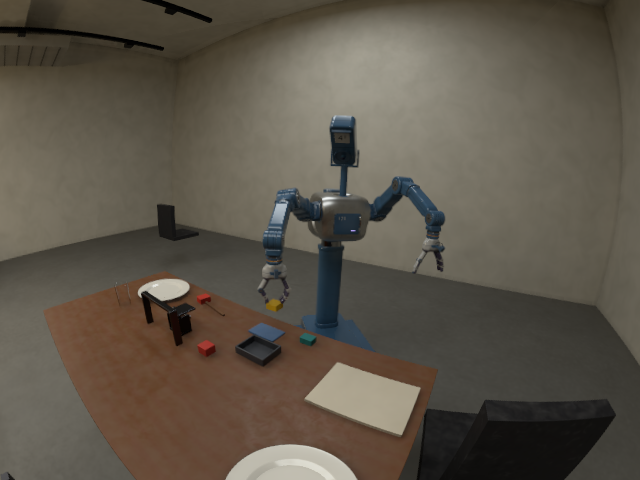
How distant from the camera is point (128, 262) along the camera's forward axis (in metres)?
3.75

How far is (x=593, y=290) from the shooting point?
8.553 feet

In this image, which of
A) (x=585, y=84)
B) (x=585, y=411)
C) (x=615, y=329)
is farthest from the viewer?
(x=585, y=84)

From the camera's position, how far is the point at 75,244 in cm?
442.0

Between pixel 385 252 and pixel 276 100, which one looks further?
pixel 276 100

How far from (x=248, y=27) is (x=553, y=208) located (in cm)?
619.1

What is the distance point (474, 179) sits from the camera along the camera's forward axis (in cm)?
331.0

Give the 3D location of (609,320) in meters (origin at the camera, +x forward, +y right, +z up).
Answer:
(2.137, 3.634, -1.011)

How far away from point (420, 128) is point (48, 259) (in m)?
6.51

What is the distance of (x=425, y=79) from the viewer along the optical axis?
3326 millimetres

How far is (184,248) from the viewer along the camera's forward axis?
465.9cm

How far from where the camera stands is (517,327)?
7.776 ft

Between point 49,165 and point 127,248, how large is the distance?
8.509 feet

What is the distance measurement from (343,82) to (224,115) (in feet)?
8.84

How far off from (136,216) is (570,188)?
27.293ft

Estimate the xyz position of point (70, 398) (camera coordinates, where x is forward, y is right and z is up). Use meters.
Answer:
(1.158, -1.659, -1.054)

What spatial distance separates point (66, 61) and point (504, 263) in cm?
871.8

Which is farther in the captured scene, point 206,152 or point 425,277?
point 206,152

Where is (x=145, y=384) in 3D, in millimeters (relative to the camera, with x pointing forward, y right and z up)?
(662, -521, -431)

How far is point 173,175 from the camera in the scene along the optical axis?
6.53m

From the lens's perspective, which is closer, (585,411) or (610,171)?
(585,411)

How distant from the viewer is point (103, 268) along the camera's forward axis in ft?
11.16

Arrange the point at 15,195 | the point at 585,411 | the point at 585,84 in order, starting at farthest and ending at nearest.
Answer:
the point at 15,195
the point at 585,84
the point at 585,411
